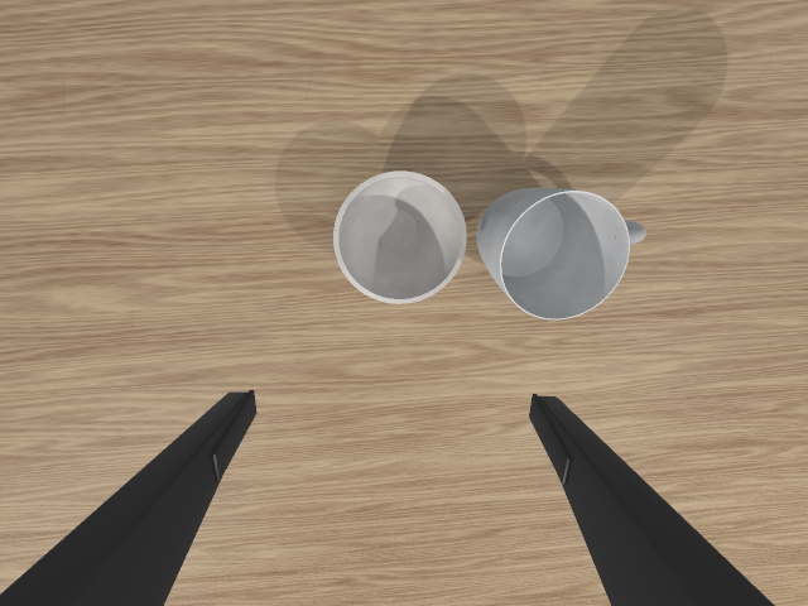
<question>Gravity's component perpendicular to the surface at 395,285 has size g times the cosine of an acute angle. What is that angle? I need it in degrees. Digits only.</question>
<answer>66</answer>
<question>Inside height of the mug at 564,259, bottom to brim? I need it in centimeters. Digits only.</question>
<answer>8.6</answer>
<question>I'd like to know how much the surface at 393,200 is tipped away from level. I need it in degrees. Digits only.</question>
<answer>49</answer>
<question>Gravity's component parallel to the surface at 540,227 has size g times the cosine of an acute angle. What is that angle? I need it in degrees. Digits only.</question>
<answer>90</answer>
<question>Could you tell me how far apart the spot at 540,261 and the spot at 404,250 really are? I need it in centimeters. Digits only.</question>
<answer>12.1</answer>
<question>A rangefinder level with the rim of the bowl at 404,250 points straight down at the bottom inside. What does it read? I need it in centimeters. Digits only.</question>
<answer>4.9</answer>
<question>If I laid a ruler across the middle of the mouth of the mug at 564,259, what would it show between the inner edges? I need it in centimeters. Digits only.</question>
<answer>8.5</answer>
